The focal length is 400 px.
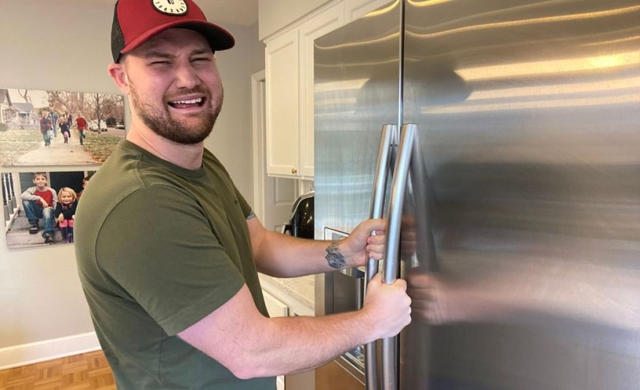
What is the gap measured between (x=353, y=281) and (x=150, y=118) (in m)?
0.70

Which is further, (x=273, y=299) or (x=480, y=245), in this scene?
(x=273, y=299)

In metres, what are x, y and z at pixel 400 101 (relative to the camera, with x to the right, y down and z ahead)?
(0.17, -0.20, 0.84)

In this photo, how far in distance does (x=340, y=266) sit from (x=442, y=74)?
0.59 metres

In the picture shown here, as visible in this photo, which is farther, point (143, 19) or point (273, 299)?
point (273, 299)

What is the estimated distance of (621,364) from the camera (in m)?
0.53

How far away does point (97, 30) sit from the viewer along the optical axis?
317 centimetres

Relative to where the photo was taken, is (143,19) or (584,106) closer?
(584,106)

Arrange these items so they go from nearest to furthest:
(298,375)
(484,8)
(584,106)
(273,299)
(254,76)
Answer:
(584,106) → (484,8) → (298,375) → (273,299) → (254,76)

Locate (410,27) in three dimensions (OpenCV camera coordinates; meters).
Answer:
(0.18, -0.34, 0.81)

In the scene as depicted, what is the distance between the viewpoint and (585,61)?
53cm

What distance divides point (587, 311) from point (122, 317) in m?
0.83

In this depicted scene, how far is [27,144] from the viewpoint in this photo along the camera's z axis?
3.00 m

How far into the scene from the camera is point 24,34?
2934 mm

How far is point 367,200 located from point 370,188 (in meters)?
0.04

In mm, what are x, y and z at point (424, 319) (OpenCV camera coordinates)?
(207, 246, 787)

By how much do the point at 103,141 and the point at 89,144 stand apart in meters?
0.11

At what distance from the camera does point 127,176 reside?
2.59ft

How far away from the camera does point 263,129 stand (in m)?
3.61

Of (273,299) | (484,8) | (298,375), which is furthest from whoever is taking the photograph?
(273,299)

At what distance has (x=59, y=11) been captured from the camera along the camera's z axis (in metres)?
3.04

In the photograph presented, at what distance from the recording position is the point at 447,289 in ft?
2.42

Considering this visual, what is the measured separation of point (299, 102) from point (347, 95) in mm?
1132
